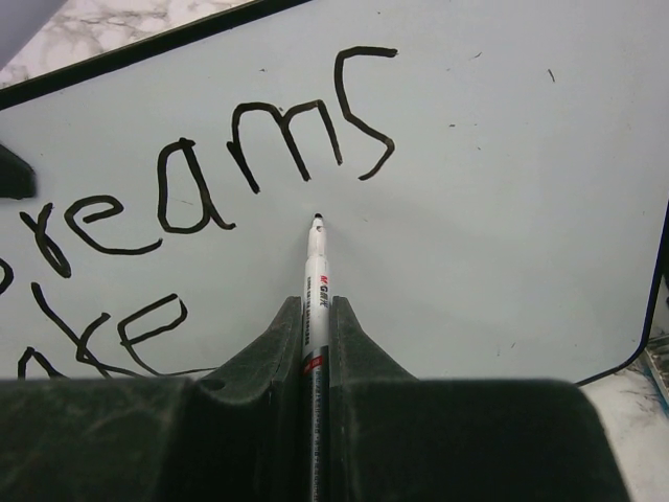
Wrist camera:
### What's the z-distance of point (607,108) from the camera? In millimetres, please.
Point (607,108) sits about 191 millimetres away.

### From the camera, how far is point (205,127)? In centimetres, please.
Around 15.5 centimetres.

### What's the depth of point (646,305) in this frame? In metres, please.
Its depth is about 0.280 metres.

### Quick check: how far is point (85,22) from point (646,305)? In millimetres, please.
Somewhere around 729 millimetres.

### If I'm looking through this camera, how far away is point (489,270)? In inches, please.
It's roughly 8.9 inches from the lens.

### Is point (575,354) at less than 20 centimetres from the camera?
No.

